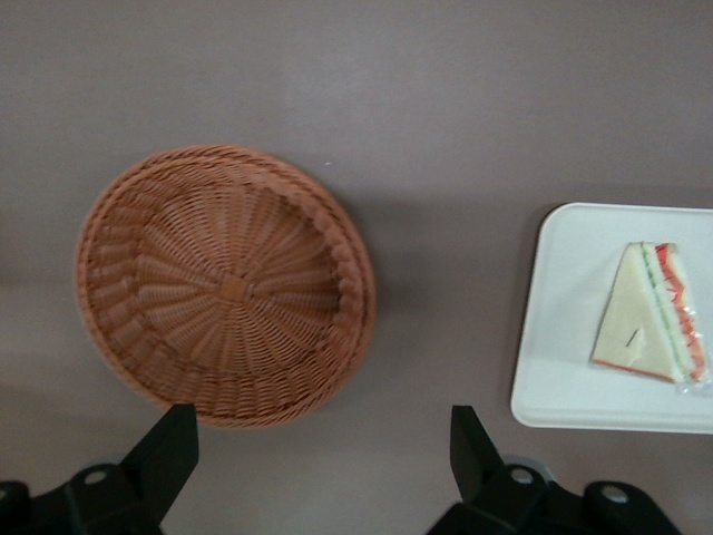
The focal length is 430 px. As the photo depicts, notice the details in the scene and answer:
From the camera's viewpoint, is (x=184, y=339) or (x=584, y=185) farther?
(x=184, y=339)

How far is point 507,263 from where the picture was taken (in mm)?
464

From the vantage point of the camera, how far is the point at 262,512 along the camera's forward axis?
0.565 meters

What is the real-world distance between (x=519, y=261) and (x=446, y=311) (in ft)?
0.313

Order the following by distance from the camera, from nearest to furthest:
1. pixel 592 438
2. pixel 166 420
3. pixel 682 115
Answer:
pixel 166 420, pixel 682 115, pixel 592 438

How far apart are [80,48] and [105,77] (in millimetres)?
31

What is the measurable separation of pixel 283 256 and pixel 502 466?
361 millimetres

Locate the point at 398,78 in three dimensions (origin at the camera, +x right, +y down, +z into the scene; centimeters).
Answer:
(3.7, -18.6, 41.1)

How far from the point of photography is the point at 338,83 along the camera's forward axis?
41.2 centimetres

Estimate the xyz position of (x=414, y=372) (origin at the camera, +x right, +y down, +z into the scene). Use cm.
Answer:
(6.5, 11.6, 50.4)

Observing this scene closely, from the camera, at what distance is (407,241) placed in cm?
45.8

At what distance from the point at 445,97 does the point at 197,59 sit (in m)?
0.239

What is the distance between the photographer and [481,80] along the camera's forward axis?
0.411 metres

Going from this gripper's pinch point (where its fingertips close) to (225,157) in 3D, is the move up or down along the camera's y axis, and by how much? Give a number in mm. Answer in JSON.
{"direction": "up", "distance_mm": 153}

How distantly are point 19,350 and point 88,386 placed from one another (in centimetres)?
8.6

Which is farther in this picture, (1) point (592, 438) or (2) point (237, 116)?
(1) point (592, 438)

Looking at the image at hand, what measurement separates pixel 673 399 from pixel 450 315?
11.49 inches

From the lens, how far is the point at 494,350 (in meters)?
0.495

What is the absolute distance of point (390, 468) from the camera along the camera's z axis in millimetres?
543

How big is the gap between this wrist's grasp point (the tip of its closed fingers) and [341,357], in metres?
0.287

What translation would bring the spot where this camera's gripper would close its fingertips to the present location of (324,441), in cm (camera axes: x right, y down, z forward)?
(-3.1, 15.6, 36.9)

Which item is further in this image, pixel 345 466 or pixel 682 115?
pixel 345 466

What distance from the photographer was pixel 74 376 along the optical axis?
509 millimetres

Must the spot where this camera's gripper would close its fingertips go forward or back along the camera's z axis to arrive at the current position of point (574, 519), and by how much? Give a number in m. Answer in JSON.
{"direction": "back", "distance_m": 0.067}

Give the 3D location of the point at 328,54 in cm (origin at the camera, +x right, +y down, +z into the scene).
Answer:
(-3.0, -20.7, 40.5)

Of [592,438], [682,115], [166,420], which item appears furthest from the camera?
[592,438]

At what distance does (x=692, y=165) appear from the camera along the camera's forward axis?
432mm
